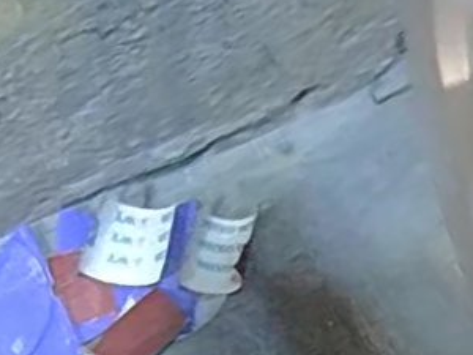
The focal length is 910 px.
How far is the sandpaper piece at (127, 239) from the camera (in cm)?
96.3
